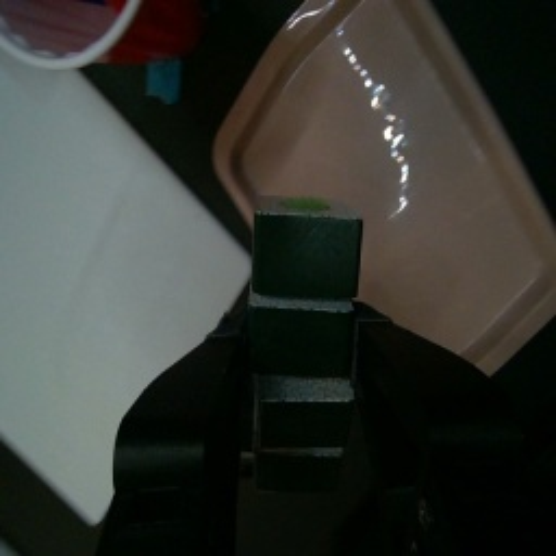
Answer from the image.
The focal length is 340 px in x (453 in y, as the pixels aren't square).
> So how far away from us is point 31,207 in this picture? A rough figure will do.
~287 millimetres
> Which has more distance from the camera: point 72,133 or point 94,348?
Point 94,348
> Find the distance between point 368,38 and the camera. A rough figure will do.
~215 millimetres
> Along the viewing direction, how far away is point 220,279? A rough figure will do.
~271 millimetres
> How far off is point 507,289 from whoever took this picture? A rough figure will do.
~233 millimetres
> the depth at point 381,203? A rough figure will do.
~238 millimetres
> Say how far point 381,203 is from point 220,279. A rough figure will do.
~129 millimetres
